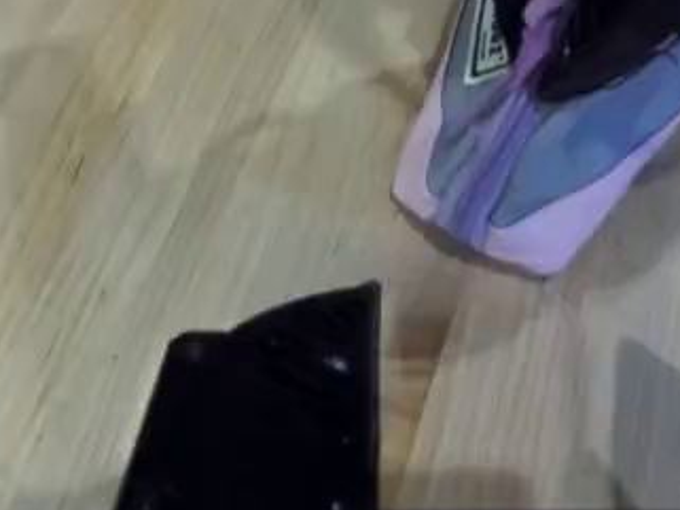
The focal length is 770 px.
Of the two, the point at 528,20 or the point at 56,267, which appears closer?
the point at 528,20

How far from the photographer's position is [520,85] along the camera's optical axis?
22.1 cm

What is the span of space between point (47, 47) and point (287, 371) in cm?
22.5

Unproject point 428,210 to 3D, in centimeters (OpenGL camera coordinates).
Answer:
(3.2, 1.6, -27.3)

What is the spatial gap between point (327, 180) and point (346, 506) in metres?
0.196

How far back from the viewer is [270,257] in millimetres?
278

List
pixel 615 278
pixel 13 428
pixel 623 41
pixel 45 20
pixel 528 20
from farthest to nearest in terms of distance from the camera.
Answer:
pixel 45 20 > pixel 615 278 > pixel 13 428 > pixel 528 20 > pixel 623 41

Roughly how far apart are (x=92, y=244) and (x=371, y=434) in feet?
0.616

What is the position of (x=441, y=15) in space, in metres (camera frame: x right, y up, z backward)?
(0.042, 0.099, -0.317)

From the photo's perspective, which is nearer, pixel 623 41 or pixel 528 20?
pixel 623 41

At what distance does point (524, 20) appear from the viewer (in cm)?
21.2

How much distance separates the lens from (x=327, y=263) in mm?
277

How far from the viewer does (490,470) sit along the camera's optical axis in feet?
0.837

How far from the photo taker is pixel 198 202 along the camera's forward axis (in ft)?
0.930

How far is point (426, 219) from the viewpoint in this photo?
0.920 ft

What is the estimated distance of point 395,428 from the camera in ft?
0.846

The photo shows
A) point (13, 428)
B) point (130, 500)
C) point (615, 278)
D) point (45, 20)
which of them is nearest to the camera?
point (130, 500)

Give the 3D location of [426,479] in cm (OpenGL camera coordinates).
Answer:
(2.9, -7.4, -25.3)

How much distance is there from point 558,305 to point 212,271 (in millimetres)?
124

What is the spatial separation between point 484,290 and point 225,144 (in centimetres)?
11.1

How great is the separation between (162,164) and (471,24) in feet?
0.402

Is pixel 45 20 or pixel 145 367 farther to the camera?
pixel 45 20

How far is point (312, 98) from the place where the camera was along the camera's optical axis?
301 mm
